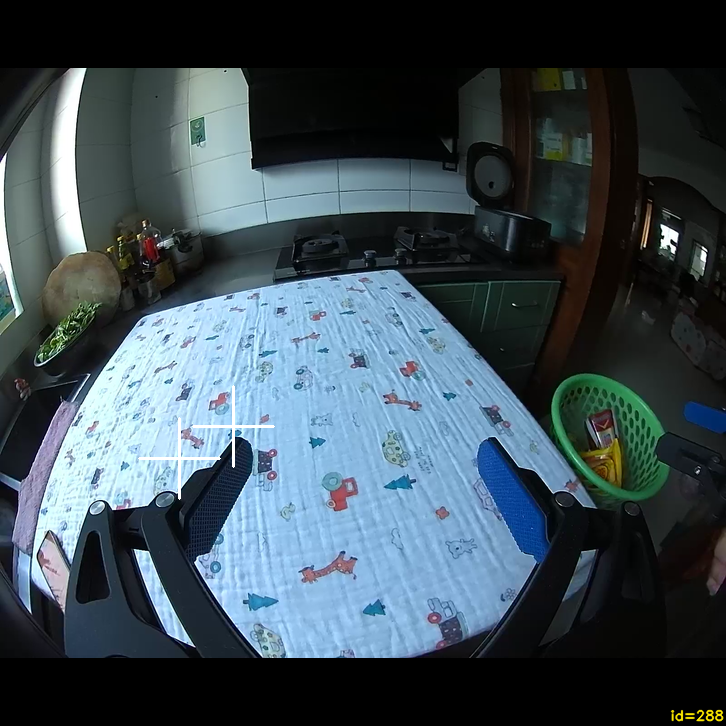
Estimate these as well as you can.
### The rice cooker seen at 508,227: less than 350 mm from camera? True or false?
False

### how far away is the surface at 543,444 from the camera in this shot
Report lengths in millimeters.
286 mm

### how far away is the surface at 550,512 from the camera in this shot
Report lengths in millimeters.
60 mm

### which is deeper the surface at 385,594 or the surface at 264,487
The surface at 264,487

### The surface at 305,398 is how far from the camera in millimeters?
372 mm

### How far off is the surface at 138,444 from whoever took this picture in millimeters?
293 mm

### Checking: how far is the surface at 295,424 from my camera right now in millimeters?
334 mm

